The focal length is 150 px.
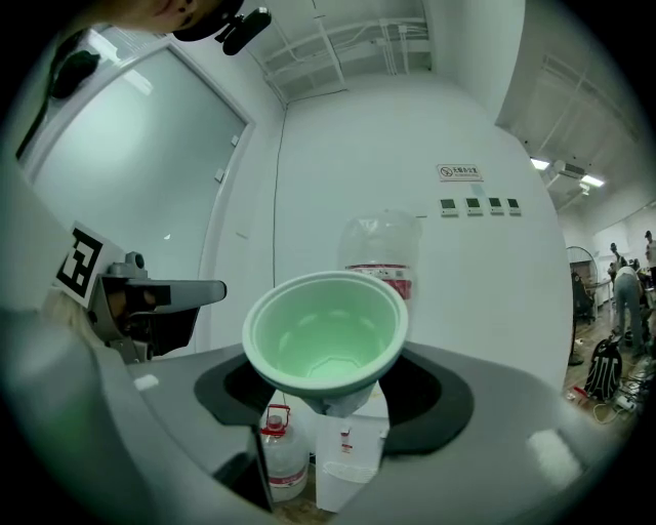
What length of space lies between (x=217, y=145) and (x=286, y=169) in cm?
50.9

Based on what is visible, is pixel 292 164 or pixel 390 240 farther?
pixel 292 164

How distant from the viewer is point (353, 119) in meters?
0.931

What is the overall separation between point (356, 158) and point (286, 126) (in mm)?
926

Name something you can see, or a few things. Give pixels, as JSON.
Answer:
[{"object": "cup", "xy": [325, 333]}, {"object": "dispenser", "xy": [349, 456]}]

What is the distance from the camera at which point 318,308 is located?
0.293ft

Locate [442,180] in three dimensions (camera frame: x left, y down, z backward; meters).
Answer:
(-0.595, -0.417, -0.646)

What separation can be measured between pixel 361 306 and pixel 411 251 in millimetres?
441

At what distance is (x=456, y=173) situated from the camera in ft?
2.046

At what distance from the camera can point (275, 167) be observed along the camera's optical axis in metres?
1.055

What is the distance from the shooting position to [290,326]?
8.2cm

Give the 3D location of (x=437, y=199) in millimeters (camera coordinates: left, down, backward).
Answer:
(-539, -304, -643)

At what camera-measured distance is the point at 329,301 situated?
90 mm

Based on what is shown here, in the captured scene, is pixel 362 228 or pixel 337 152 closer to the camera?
pixel 362 228

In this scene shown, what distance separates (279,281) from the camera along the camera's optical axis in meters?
0.828

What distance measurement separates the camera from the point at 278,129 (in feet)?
3.938

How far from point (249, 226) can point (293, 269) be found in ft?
1.579

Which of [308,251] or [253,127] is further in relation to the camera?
[253,127]
